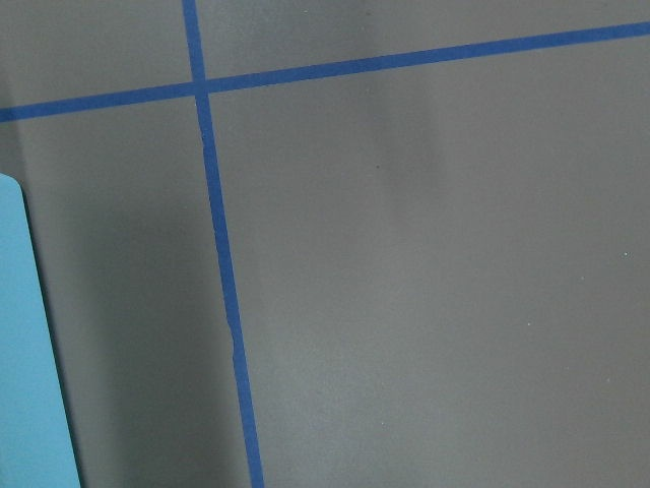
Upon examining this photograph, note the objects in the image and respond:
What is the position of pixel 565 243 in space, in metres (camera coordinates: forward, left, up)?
(0.369, -0.189, -0.001)

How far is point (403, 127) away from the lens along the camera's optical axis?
0.36 meters

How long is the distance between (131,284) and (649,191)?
413 mm

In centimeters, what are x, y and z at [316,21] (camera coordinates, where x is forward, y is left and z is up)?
(35.9, 0.7, 16.9)

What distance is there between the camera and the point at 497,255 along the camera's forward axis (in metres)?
0.37

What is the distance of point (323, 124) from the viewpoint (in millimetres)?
362

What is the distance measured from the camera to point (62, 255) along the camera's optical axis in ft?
1.18

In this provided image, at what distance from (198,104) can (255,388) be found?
0.23 metres

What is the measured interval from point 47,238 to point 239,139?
0.17 meters

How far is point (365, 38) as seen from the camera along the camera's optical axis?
1.182 ft

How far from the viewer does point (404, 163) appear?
1.195ft

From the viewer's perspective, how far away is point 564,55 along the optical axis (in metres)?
0.36

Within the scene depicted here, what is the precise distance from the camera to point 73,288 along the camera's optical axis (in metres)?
0.36

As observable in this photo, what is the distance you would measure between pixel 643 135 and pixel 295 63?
11.00 inches

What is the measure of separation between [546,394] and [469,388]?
0.06 m

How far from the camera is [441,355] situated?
1.215 ft

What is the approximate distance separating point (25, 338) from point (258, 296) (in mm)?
169

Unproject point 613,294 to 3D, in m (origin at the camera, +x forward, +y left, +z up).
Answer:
(0.372, -0.230, -0.041)
